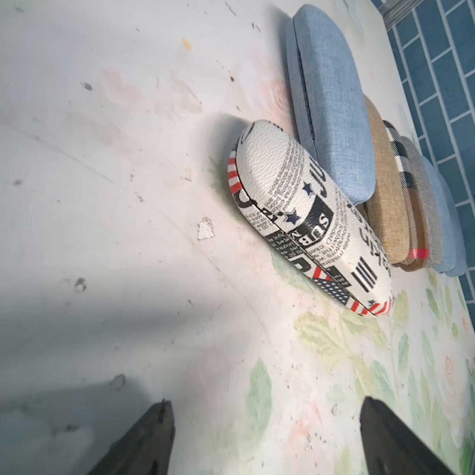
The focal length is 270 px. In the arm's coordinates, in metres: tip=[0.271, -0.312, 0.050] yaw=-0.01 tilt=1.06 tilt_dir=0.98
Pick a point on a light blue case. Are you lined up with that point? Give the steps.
Light blue case: at (326, 90)
Spot straight below the gripper: (209, 395)
Offset right in the image ≈ 0.060 m
Offset up in the image ≈ 0.189 m
Image right, in the arm's axes = (cos(yaw), sin(yaw)) = (cos(-0.01), sin(-0.01)) = (1.000, -0.010)
Image up, in the arm's axes = (-sin(yaw), cos(yaw)) = (0.010, 1.000)
Move = offset right × image right + offset up × image up = 0.060 × (1.000, -0.010) + 0.189 × (0.010, 1.000) = (0.062, 0.188) m
Target = tip + move = (0.271, -0.312) + (0.062, 0.188) = (0.333, -0.124) m
Length of the move = √(0.062² + 0.188²) = 0.198 m
Lined up (within 0.02 m)? 0.198 ≥ 0.02, so no
